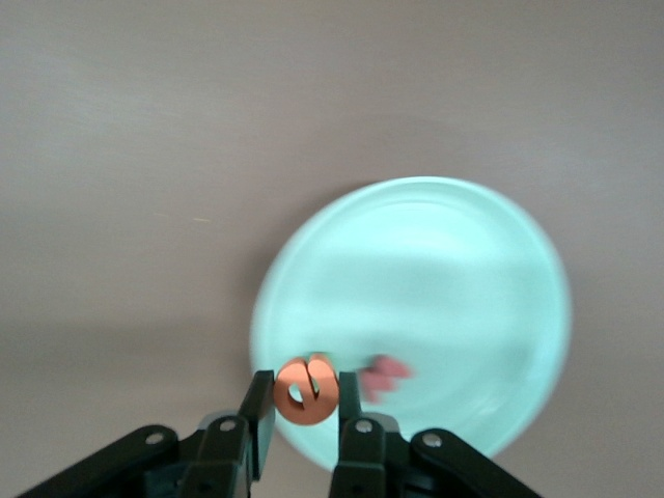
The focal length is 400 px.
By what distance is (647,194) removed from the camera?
28.4cm

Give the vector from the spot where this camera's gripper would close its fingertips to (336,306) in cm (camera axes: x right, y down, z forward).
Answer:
(1.2, -2.4, 9.4)

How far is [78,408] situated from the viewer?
0.819 feet

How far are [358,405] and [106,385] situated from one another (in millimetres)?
195

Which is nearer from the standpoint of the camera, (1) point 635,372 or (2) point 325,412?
(2) point 325,412

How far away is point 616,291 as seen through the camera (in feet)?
0.957

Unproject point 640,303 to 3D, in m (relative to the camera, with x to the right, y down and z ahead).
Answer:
(0.228, 0.039, 0.296)

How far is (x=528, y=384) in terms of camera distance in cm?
27.0

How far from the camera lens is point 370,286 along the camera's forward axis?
10.19 inches

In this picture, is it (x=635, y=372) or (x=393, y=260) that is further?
(x=635, y=372)

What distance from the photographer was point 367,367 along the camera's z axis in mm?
267

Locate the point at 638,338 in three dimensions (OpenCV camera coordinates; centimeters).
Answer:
(22.9, 6.7, 30.0)

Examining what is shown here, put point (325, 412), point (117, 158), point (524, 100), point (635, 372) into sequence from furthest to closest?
point (635, 372) → point (524, 100) → point (117, 158) → point (325, 412)

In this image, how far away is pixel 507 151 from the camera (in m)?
0.265

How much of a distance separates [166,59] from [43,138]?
8.3 cm

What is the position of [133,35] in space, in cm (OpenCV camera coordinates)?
(-11.3, -12.1, 22.4)

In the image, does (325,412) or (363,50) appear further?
(363,50)

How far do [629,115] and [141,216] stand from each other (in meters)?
0.328

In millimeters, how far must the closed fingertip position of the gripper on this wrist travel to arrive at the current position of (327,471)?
149

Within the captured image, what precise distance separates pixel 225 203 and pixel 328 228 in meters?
0.065

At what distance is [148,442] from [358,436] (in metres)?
0.057

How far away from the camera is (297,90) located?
240mm

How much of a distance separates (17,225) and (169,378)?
126mm

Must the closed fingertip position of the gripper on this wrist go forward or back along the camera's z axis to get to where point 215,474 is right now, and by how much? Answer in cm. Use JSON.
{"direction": "back", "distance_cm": 7.3}

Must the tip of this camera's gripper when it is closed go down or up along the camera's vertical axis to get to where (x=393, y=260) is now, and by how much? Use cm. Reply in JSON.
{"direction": "up", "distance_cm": 5.3}

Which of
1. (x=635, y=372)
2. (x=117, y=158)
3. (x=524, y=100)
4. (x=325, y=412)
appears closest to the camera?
(x=325, y=412)

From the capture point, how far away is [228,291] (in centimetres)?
25.2
